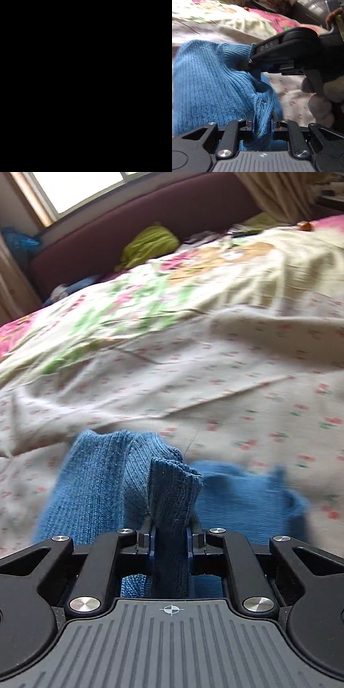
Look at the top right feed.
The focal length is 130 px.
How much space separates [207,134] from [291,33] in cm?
11.8

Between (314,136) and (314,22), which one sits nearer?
(314,136)

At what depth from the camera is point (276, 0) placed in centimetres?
129.0

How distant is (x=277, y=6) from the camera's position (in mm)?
1304

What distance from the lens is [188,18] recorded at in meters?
0.424

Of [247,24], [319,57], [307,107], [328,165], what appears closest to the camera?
[328,165]

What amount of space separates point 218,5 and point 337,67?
0.883 meters

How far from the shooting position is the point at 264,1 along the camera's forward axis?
1457 millimetres

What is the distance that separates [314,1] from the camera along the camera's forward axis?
3.351 ft

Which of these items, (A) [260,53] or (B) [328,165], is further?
(A) [260,53]

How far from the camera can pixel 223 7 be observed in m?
0.744

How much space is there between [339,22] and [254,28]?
0.529 meters

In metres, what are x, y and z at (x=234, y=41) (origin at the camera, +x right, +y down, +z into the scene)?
(-0.084, -0.155, 0.437)

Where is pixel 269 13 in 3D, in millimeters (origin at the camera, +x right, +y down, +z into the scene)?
(97, -630, 1027)

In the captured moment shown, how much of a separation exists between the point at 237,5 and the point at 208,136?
1.844 metres

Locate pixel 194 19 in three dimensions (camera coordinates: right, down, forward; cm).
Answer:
(-25.9, -26.3, 43.7)

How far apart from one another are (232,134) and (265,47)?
0.354ft

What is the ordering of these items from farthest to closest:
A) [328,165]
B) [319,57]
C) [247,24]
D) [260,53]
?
[247,24] → [260,53] → [319,57] → [328,165]

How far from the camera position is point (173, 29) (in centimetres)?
34.4

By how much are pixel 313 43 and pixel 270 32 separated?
54.5cm

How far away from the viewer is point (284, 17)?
1.048 meters

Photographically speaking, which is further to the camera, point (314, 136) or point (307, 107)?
point (307, 107)

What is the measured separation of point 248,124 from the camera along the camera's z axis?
0.106m
